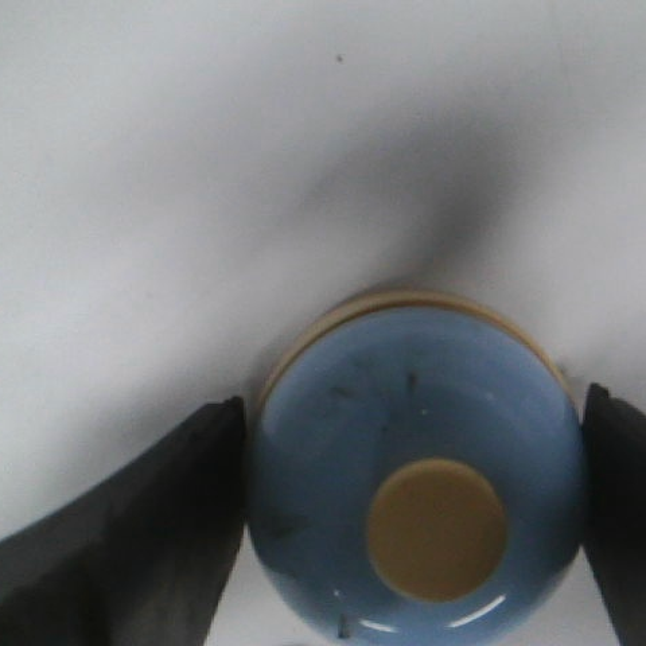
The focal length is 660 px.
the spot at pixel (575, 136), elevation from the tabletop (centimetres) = 0.0
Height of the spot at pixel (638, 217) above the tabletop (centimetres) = 0.0
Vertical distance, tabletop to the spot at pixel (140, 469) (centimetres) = 4.1
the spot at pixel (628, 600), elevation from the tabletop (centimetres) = 4.1
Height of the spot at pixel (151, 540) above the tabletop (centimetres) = 4.8
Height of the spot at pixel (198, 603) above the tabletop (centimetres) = 3.5
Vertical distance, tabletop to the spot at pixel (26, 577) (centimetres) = 6.4
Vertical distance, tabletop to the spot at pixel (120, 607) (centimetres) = 5.4
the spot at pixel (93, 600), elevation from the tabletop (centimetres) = 5.9
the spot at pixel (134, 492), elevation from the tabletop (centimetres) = 4.7
